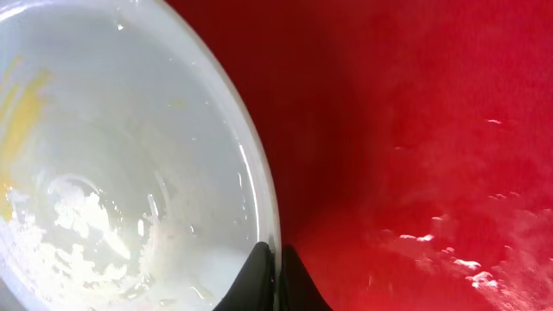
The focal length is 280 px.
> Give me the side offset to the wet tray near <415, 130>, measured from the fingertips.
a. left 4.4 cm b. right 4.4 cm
b
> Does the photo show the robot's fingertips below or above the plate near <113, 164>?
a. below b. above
a
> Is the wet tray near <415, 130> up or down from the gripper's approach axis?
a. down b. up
b
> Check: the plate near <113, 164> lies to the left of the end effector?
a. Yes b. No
a
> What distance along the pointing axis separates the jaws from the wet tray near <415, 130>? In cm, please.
1.1 cm
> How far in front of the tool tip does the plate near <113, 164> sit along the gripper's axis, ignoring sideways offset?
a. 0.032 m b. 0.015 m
a
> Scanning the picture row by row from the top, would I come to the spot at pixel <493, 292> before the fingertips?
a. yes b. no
b
